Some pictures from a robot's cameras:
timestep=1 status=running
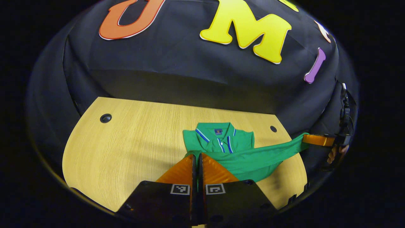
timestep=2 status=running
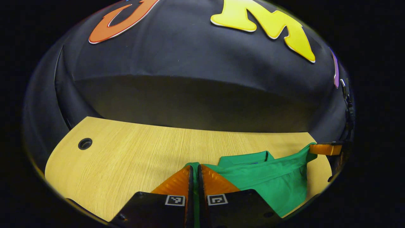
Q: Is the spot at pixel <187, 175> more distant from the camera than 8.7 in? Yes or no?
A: No
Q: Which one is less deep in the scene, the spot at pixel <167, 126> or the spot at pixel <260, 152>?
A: The spot at pixel <260, 152>
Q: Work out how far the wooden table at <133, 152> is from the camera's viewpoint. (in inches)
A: 7.4 in
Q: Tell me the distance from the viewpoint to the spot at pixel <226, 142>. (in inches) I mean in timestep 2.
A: 9.7 in
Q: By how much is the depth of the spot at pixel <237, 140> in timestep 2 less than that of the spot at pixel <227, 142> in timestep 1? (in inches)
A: 3.5 in
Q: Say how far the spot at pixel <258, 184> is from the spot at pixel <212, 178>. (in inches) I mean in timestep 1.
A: 12.4 in
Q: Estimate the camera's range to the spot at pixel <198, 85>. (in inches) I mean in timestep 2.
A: 7.1 in
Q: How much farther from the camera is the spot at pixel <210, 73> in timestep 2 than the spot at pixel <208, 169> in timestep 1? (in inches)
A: 2.3 in
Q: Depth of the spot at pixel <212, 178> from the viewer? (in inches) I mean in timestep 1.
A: 3.3 in
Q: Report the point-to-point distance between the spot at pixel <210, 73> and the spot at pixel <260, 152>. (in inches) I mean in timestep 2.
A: 9.4 in
